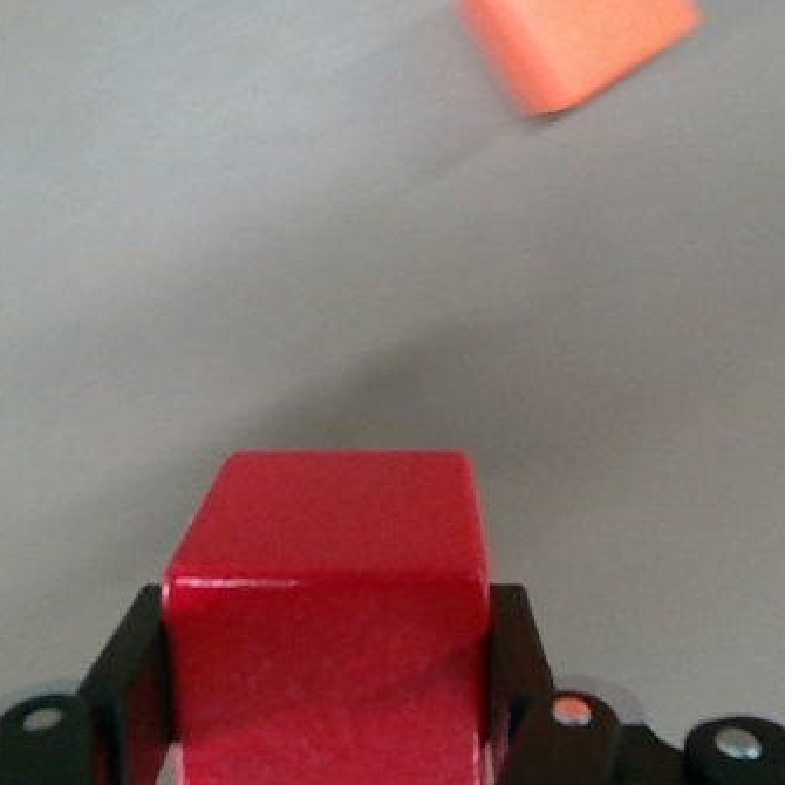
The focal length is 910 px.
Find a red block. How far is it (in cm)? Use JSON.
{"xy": [329, 572], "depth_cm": 14.1}
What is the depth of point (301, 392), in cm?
33.4
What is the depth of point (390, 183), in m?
0.327
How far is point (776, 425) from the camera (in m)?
0.356
